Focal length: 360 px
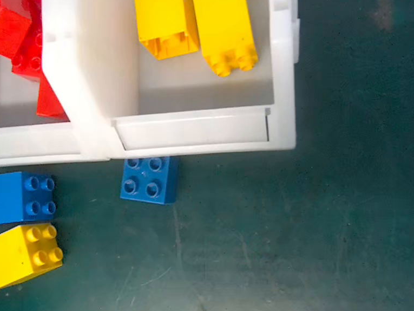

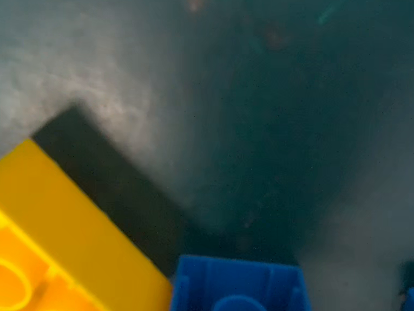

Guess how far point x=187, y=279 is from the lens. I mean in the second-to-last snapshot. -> Approximately 9.7in
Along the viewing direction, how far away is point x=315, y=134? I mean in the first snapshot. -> Approximately 9.4in
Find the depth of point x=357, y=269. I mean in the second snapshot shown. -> Approximately 3.7in
